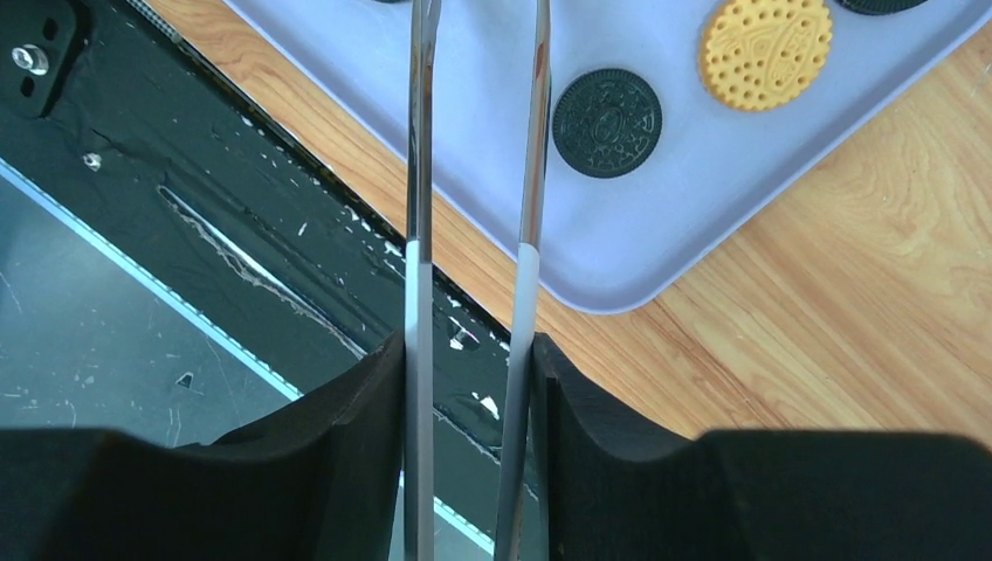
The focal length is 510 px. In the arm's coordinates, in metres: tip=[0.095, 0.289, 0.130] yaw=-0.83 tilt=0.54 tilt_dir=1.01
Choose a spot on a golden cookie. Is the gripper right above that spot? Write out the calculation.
Golden cookie: at (766, 35)
Going straight down, the gripper lands at: (514, 243)
Error right in the picture ≈ 0.099 m
Error up in the picture ≈ 0.091 m
Picture right, in the arm's axes = (cos(yaw), sin(yaw)) = (cos(-0.83), sin(-0.83)) = (0.675, -0.738)
Picture up, in the arm's axes = (-sin(yaw), cos(yaw)) = (0.738, 0.675)
Move = error right * picture right + error up * picture up = 0.099 * (0.675, -0.738) + 0.091 * (0.738, 0.675) = (0.134, -0.012) m
Target = tip + move = (0.095, 0.289) + (0.134, -0.012) = (0.229, 0.277) m
Length of the move = sqrt(0.134^2 + (-0.012)^2) = 0.135 m
Lined up (within 0.02 m)? 0.135 >= 0.02, so no
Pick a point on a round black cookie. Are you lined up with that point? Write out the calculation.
Round black cookie: at (607, 111)
Going straight down, the gripper lands at: (514, 243)
Error right in the picture ≈ 0.040 m
Error up in the picture ≈ 0.063 m
Picture right, in the arm's axes = (cos(yaw), sin(yaw)) = (cos(-0.83), sin(-0.83)) = (0.675, -0.738)
Picture up, in the arm's axes = (-sin(yaw), cos(yaw)) = (0.738, 0.675)
Move = error right * picture right + error up * picture up = 0.040 * (0.675, -0.738) + 0.063 * (0.738, 0.675) = (0.073, 0.013) m
Target = tip + move = (0.095, 0.289) + (0.073, 0.013) = (0.168, 0.302) m
Length of the move = sqrt(0.073^2 + 0.013^2) = 0.074 m
Lined up (within 0.02 m)? 0.074 >= 0.02, so no
